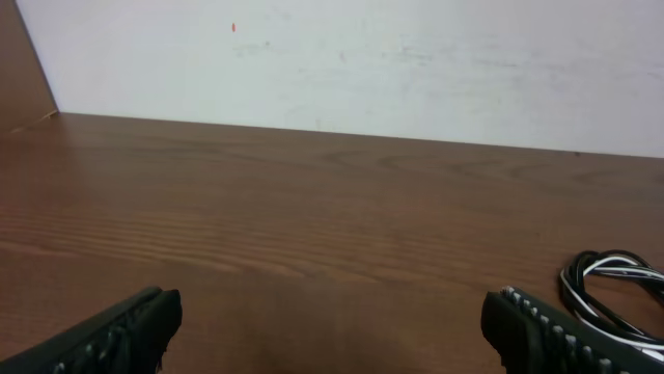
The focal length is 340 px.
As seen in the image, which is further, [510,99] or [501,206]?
[510,99]

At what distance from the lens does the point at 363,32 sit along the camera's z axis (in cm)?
53.2

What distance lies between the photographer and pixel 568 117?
0.582 meters

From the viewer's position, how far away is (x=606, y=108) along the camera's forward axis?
570mm

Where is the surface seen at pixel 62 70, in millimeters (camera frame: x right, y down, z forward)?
(-481, -208, 590)

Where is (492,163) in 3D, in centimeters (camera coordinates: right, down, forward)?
(25.6, -3.9, 54.6)

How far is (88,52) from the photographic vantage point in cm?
57.2

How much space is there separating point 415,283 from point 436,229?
94 mm

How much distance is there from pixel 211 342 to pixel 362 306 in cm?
12.7

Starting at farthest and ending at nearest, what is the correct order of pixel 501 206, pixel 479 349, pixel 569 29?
pixel 569 29
pixel 501 206
pixel 479 349

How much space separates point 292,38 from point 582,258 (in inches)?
19.37

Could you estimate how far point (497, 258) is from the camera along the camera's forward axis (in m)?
0.360

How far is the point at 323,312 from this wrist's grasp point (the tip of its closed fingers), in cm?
20.9

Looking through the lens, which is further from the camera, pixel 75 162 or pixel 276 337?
pixel 75 162

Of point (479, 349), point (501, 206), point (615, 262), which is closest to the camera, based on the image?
point (479, 349)

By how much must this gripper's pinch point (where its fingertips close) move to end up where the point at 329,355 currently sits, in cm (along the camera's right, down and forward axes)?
(-0.3, 9.5, 16.2)

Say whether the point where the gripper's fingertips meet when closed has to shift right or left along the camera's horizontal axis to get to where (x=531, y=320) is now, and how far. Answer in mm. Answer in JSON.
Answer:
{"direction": "right", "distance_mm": 48}

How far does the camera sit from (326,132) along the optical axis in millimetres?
615

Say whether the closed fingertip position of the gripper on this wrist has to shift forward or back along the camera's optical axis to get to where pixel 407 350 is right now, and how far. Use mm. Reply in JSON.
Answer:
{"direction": "forward", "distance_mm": 169}

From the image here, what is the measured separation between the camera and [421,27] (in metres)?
0.523

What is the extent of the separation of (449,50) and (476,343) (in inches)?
17.37

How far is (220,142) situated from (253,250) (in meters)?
0.273

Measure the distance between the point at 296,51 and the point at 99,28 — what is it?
32.9cm

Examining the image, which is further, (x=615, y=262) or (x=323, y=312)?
(x=615, y=262)

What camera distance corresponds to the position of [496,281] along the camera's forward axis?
331 millimetres

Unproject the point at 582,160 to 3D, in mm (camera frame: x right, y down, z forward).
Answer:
(428, -47, 577)

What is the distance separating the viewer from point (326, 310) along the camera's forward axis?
0.293 m
